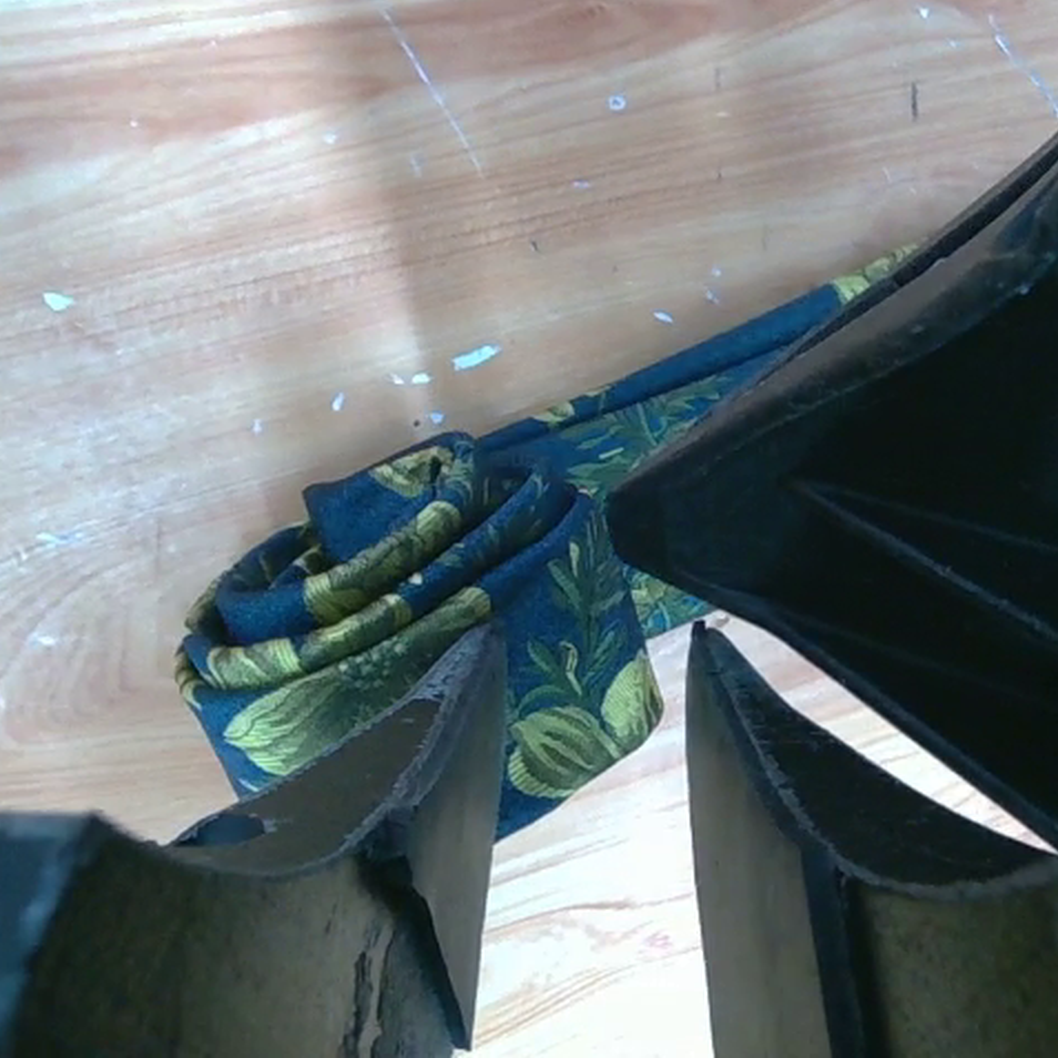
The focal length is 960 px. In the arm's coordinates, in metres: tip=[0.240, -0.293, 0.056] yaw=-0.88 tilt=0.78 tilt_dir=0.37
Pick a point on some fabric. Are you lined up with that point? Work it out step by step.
Fabric: at (453, 537)
Where the gripper would land, going straight down: (592, 644)
Gap right in the picture: about -0.021 m
Gap up in the picture: about 0.016 m
Picture right, in the arm's axes = (cos(yaw), sin(yaw)) = (cos(-0.88), sin(-0.88)) = (0.637, -0.771)
Picture up, in the arm's axes = (-sin(yaw), cos(yaw)) = (0.771, 0.637)
Move = gap right * picture right + gap up * picture up = -0.021 * (0.637, -0.771) + 0.016 * (0.771, 0.637) = (-0.001, 0.026) m
Target = tip + move = (0.240, -0.293) + (-0.001, 0.026) = (0.239, -0.267) m
Length of the move = sqrt((-0.001)^2 + 0.026^2) = 0.026 m
Lined up (within 0.02 m)? 0.026 >= 0.02, so no
